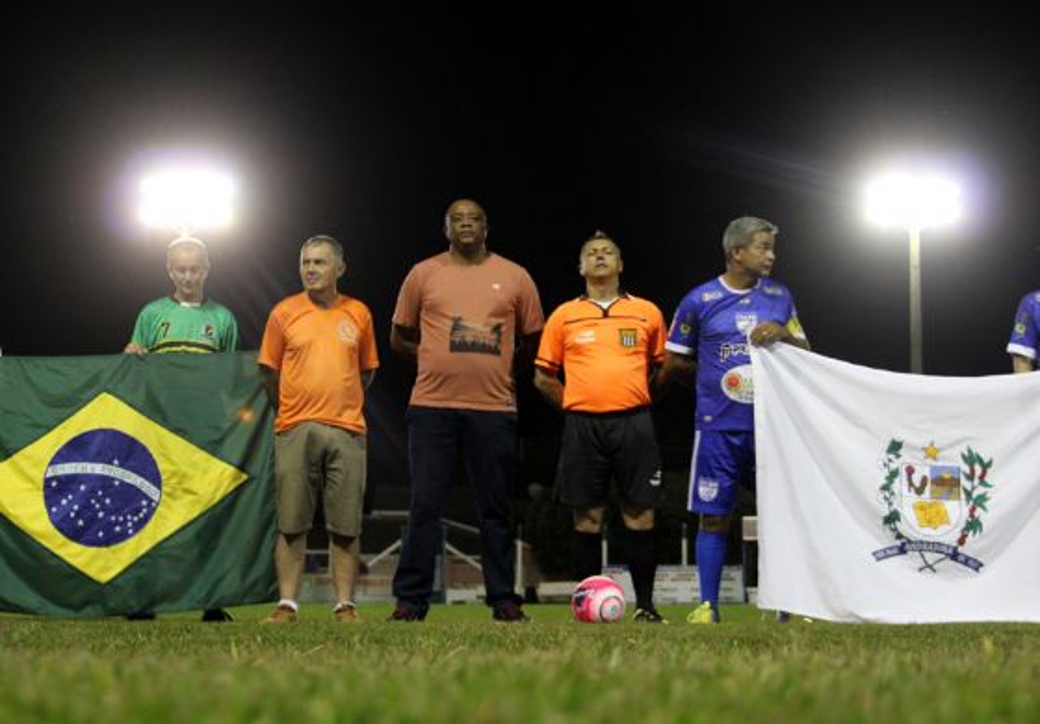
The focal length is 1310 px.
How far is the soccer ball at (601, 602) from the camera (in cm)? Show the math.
Opposite edges: (571, 600), (625, 600)
True size: about 24.7 cm
Size in pixels = 625 - 571 = 54 px
Depth = focal length * true size / size in pixels = 1310 * 24.7 / 54 = 599.2 cm
